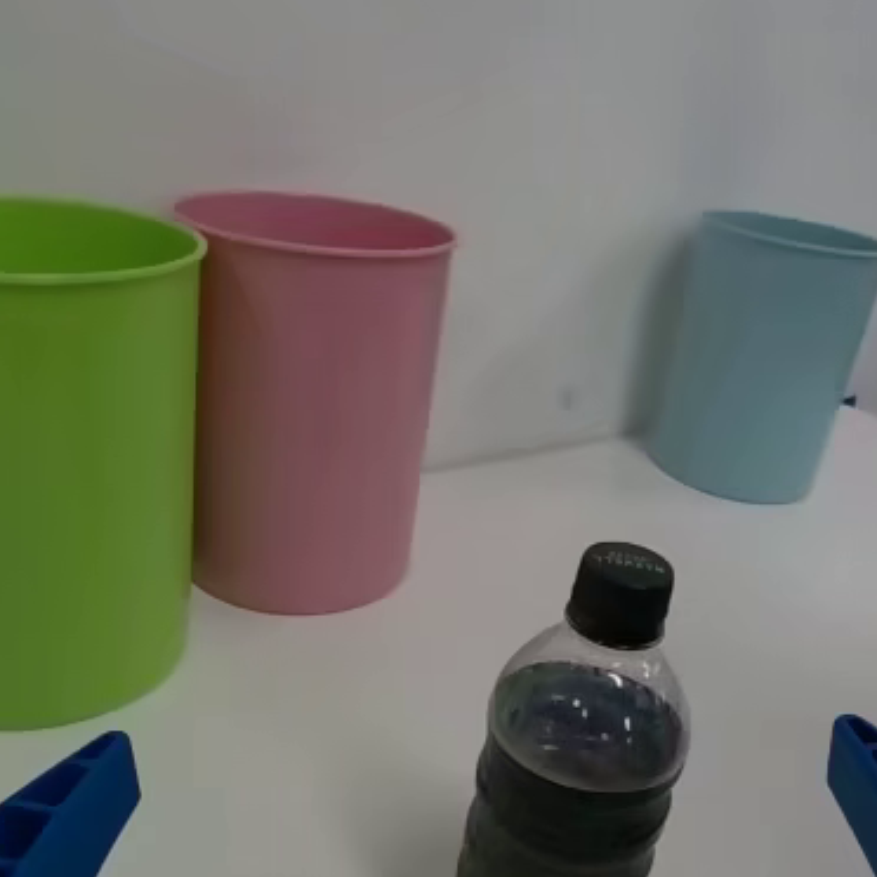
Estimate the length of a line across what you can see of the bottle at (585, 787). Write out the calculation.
Real size ≈ 6.5 cm
Edge pixels: (478, 766), (670, 805)
Size in pixels = √((670 − 478)² + (805 − 766)²) = 196 px
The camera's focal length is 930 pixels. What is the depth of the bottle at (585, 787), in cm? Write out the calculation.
Distance = focal length × real size / size in pixels = 930 × 6.5 / 196 = 30.8 cm
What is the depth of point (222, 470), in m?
0.520
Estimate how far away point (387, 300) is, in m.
0.483
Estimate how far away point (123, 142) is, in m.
0.523
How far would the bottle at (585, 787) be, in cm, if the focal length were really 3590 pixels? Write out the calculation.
Distance = focal length × real size / size in pixels = 3590 × 6.5 / 196 = 119.1 cm
